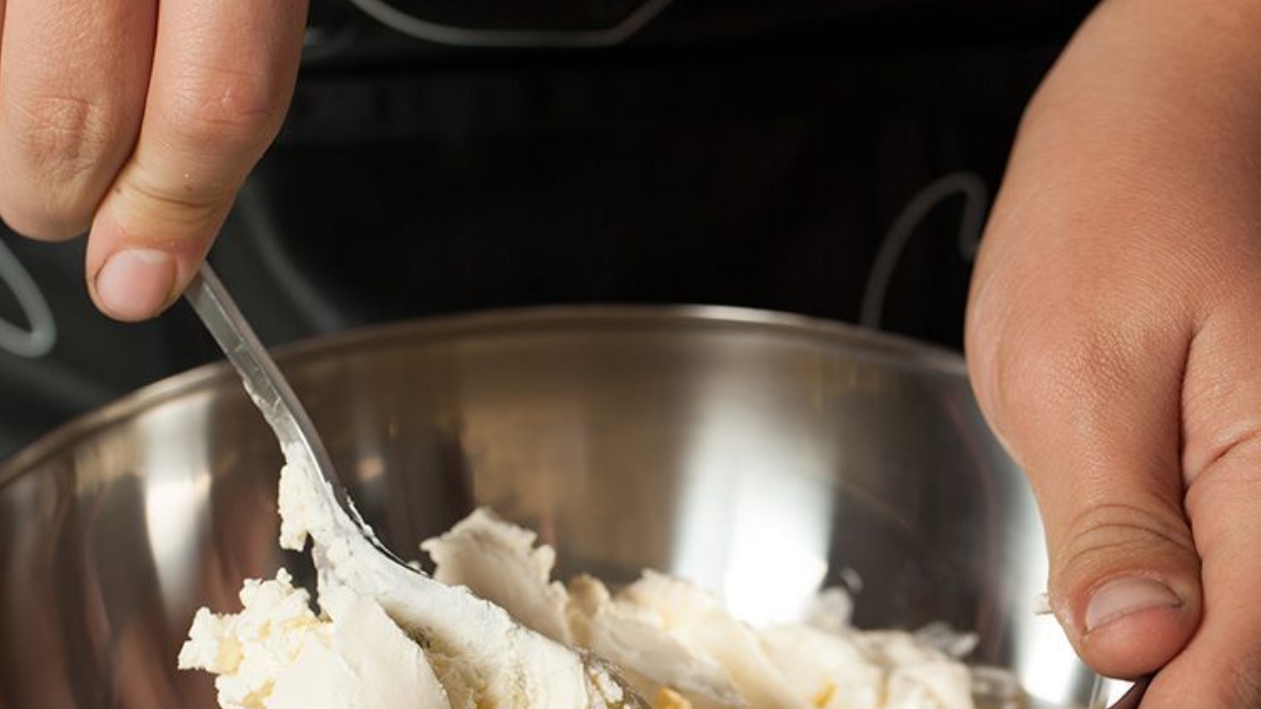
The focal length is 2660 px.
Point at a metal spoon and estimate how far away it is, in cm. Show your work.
Pixel: (275, 398)
Edges: (195, 274), (416, 572)
Size in pixels = sqrt((416 - 195)^2 + (572 - 274)^2) = 371 px
Real size: about 7.1 cm
Depth = focal length * real size / size in pixels = 2660 * 7.1 / 371 = 50.9 cm
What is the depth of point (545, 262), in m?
0.71
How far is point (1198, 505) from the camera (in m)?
0.47
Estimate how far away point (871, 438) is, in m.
0.60
